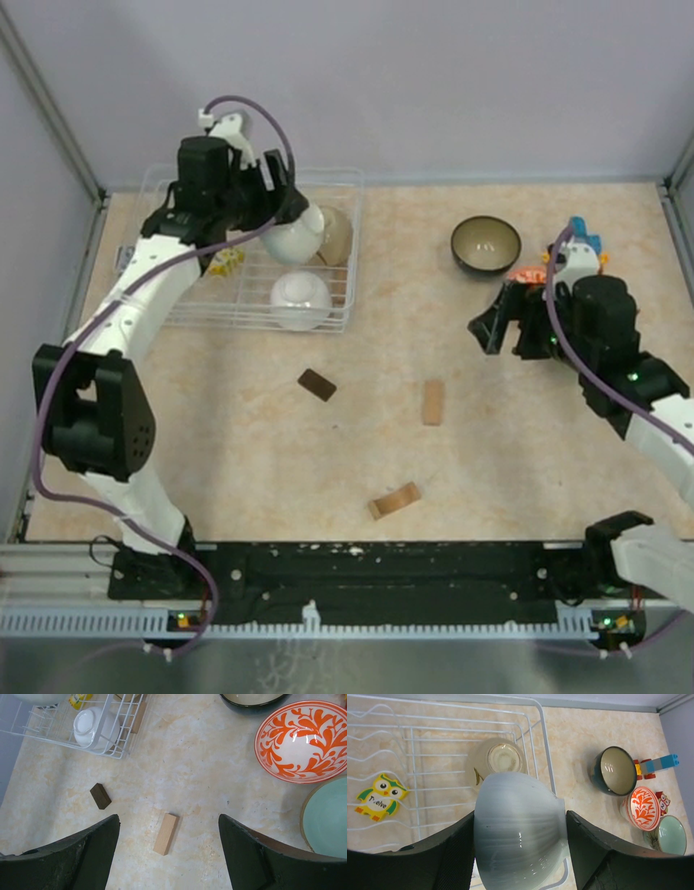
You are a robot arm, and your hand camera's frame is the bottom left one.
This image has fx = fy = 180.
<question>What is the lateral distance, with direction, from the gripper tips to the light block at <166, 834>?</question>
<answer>Left by 1.0cm</answer>
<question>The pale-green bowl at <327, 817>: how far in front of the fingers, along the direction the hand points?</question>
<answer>4.6cm</answer>
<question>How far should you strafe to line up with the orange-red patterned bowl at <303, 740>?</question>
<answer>Right by 20.1cm</answer>
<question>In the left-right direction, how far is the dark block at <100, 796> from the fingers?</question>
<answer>Left by 16.6cm</answer>
